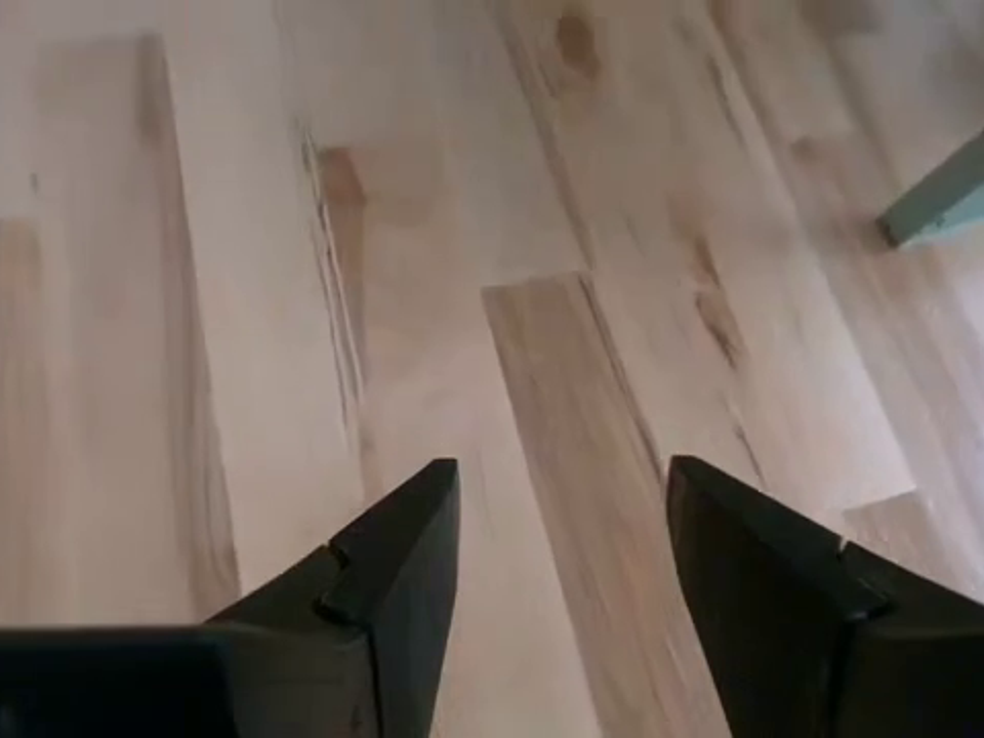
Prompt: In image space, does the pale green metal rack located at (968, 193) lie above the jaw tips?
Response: yes

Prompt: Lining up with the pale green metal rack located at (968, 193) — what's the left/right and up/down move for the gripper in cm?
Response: 14.5 cm right, 3.3 cm up

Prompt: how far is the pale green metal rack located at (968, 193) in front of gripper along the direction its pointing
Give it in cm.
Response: roughly 13.7 cm

